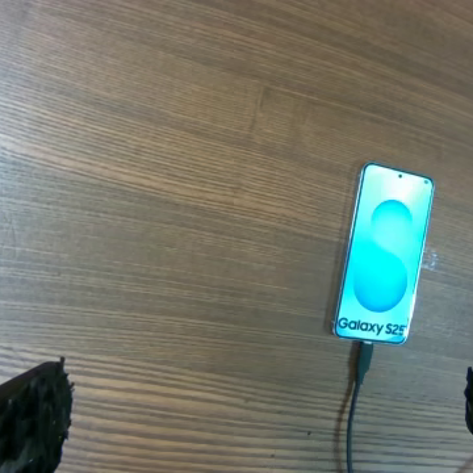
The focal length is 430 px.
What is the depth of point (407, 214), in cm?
36.2
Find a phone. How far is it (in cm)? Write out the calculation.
Position in the image: (376, 301)
Opposite edges: (369, 341), (400, 170)
Size in pixels = √((400 − 369)² + (341 − 170)²) = 174 px
True size ≈ 14.5 cm
Depth = focal length × true size / size in pixels = 430 × 14.5 / 174 = 35.8 cm
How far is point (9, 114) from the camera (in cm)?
27.6
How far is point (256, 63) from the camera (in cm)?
32.6
